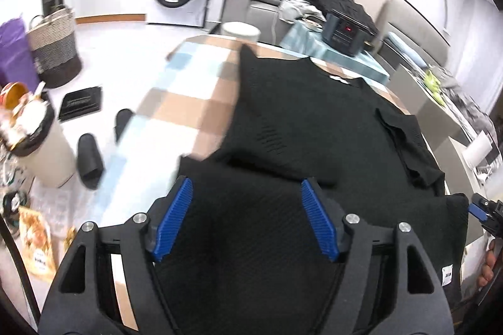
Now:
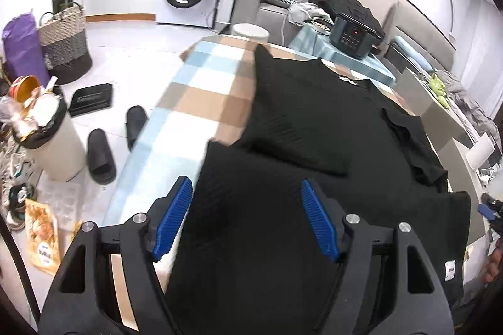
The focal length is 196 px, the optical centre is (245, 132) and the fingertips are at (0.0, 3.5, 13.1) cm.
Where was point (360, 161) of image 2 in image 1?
[351, 169]
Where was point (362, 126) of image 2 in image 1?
[354, 130]
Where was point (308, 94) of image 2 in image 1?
[294, 96]
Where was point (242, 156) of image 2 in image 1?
[220, 170]
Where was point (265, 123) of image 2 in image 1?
[247, 131]
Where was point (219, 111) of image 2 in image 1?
[198, 117]
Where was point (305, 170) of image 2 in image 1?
[290, 183]
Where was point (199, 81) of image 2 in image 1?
[179, 86]
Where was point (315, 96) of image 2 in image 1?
[303, 99]
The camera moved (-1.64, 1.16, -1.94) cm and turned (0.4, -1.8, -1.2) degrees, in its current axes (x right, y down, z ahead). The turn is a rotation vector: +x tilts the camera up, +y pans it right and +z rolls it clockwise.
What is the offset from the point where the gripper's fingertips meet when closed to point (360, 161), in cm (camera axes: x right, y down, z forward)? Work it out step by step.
In image 1: (351, 169)
Lens distortion: too large to triangulate
Depth ≈ 23.4 cm
Right of the camera ≈ 15.9 cm
Down from the camera ≈ 4.1 cm
Offset = (right, down, depth) − fingertips = (15.9, 4.1, 23.4) − (0.0, 3.5, 13.1) = (15.9, 0.6, 10.3) cm
Between the fingers? no
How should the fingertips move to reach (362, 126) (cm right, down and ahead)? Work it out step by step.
In image 1: (354, 130)
Lens distortion: too large to triangulate
Depth ≈ 29.6 cm
Right of the camera ≈ 20.3 cm
Down from the camera ≈ -1.0 cm
Offset = (right, down, depth) − fingertips = (20.3, -1.0, 29.6) − (0.0, 3.5, 13.1) = (20.3, -4.5, 16.5) cm
Between the fingers? no
